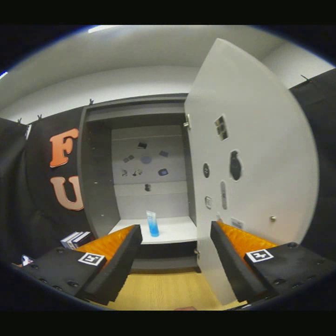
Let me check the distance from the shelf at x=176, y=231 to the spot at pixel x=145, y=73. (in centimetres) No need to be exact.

It's about 166 centimetres.

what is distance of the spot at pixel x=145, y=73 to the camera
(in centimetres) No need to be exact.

Depth: 133 centimetres.

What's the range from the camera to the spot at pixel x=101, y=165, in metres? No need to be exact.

The depth is 0.66 metres.

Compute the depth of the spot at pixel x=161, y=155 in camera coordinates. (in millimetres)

Somewhere near 808 millimetres.

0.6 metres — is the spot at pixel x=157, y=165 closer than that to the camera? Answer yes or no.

No.

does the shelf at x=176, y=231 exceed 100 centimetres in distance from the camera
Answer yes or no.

No.

